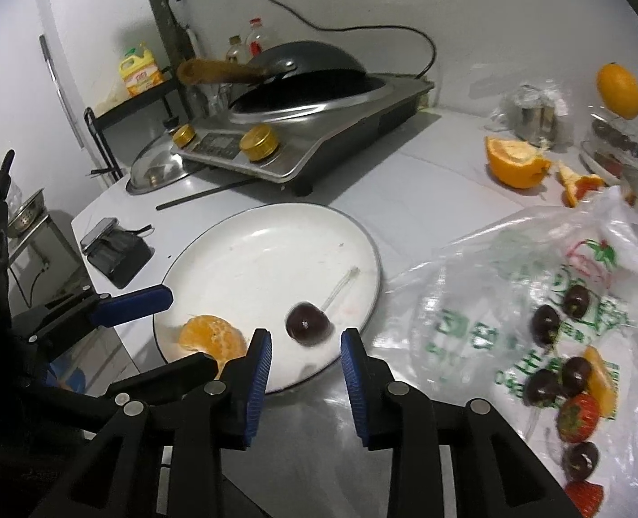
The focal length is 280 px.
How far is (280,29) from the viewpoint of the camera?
0.565m

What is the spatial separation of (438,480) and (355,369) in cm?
5.2

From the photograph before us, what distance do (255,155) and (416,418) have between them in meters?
0.264

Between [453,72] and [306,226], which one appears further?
[453,72]

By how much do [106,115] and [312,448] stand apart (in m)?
1.014

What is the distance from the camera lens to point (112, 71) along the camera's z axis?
610 mm

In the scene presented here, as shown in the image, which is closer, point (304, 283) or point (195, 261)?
point (304, 283)

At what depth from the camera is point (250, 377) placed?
0.083m

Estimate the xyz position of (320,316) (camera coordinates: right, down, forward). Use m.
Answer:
(0.001, 0.037, 0.175)

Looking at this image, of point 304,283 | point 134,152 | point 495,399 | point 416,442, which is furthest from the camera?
point 134,152

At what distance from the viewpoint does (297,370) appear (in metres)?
0.168

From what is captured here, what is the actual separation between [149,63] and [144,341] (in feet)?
3.300

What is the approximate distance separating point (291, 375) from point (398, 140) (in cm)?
38.9

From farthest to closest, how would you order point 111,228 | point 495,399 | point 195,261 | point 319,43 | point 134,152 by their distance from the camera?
point 134,152, point 319,43, point 111,228, point 195,261, point 495,399

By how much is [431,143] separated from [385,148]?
0.264ft

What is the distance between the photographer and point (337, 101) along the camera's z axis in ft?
1.033

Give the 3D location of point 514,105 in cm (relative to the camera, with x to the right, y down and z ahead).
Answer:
(34.5, -26.8, 33.5)

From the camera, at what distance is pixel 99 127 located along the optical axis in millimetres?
609

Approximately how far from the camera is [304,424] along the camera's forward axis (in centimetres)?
15.0

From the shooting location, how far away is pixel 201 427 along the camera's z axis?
2.23 inches

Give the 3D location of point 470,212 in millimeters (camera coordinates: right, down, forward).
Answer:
(163, -50, 261)

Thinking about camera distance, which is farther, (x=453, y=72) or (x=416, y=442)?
(x=453, y=72)

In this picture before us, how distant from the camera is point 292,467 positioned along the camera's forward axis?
5.15 inches
